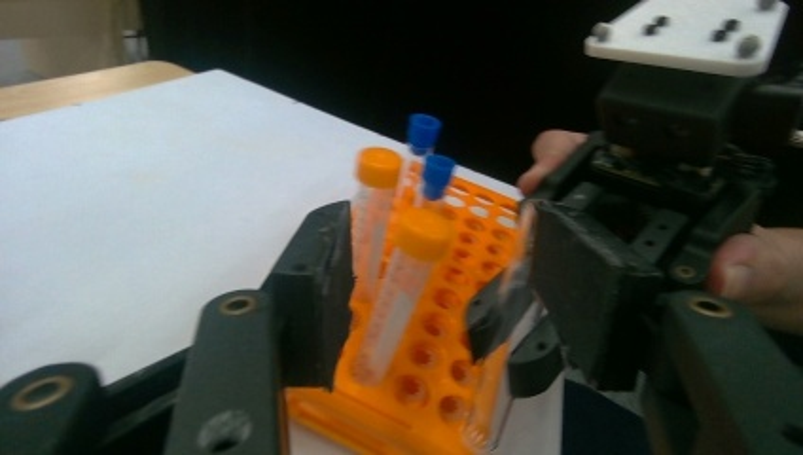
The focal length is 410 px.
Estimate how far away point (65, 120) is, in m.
0.38
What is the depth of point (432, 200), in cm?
20.9
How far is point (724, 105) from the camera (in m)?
0.15
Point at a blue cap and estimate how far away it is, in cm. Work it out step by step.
Pixel: (423, 126)
Endpoints: (408, 134), (438, 134)
Size in the image = 438 - 408 = 30 px
Physical size ≈ 1.7 cm
Depth = focal length · physical size / size in the image = 410 · 1.7 / 30 = 23.2 cm
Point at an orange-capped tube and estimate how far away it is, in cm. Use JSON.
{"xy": [425, 232], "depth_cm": 14.6}
